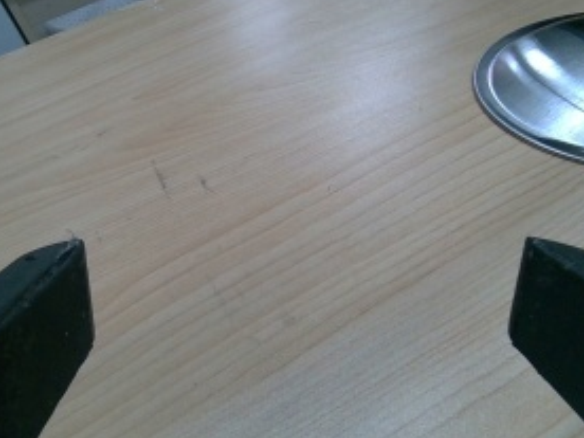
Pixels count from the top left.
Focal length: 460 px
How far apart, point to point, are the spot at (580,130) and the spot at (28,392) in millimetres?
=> 255 millimeters
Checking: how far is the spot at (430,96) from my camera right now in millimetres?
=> 275 millimeters
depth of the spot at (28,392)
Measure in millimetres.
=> 70 millimeters
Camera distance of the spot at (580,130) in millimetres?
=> 235 millimeters
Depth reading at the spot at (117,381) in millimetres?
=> 177 millimeters
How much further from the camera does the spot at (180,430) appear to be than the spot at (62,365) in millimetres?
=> 80 millimeters
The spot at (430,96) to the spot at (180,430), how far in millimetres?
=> 222 millimeters
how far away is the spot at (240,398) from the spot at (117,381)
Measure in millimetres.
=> 52 millimeters
